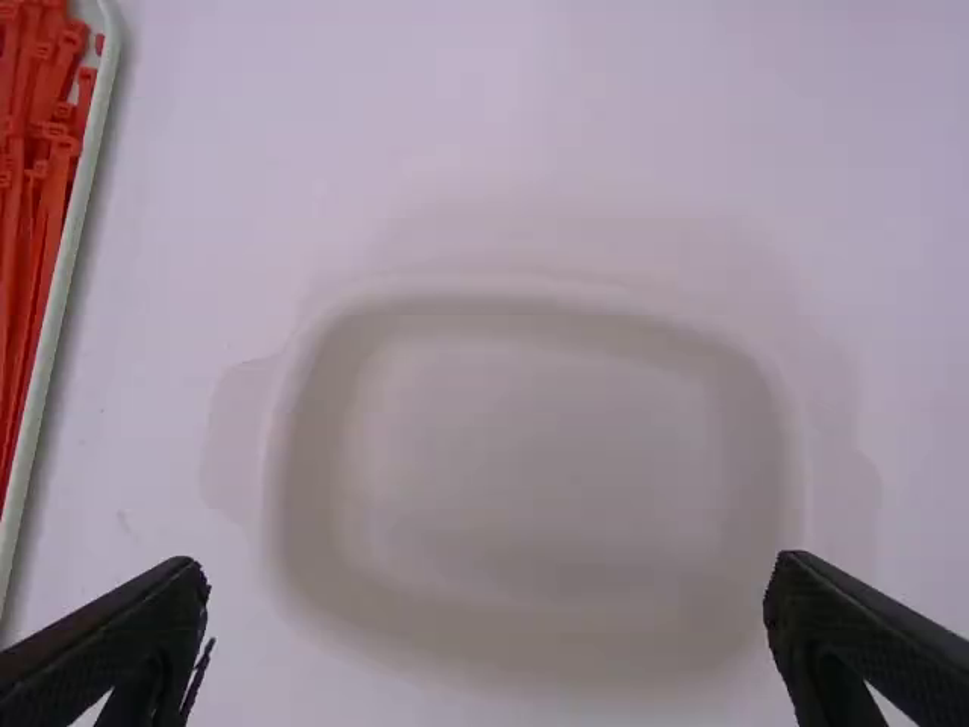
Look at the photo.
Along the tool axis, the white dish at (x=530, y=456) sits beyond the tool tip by 0.136 m.
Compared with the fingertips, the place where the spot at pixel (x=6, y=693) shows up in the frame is lower.
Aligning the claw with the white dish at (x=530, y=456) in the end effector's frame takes 0.017 m to the right and 0.067 m down.
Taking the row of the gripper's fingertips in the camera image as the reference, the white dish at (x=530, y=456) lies above it.
